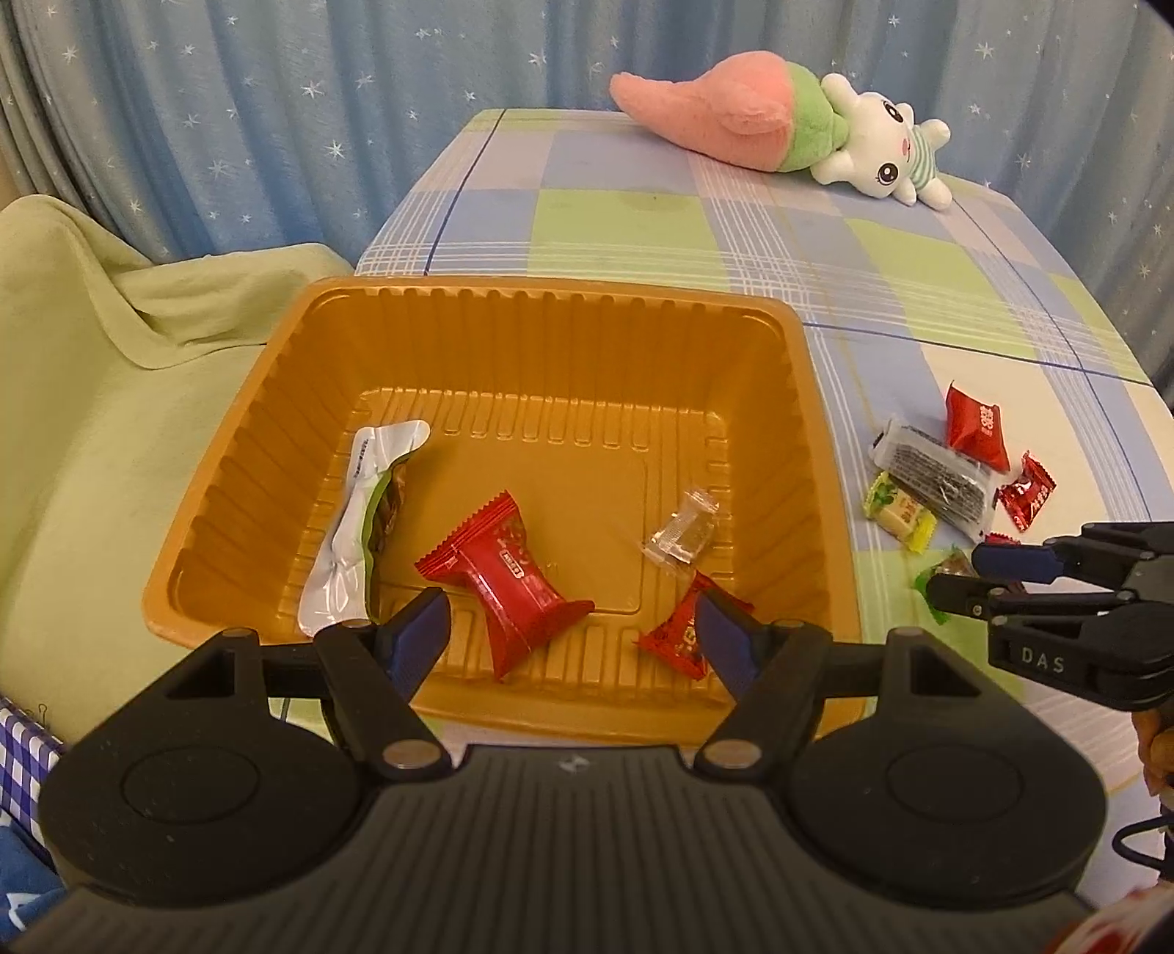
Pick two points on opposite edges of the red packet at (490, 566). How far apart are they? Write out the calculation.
True size: about 6.2 cm
Endpoints: (460, 524), (547, 643)
Apparent size = sqrt((547 - 460)^2 + (643 - 524)^2) = 147 px
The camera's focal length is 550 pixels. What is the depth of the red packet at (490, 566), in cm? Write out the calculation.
Distance = focal length * true size / apparent size = 550 * 6.2 / 147 = 23.2 cm
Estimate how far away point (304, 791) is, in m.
0.049
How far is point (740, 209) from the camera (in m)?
0.445
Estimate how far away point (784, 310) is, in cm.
26.0
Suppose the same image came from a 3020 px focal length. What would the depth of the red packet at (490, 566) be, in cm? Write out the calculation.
Distance = focal length * true size / apparent size = 3020 * 6.2 / 147 = 127.4 cm
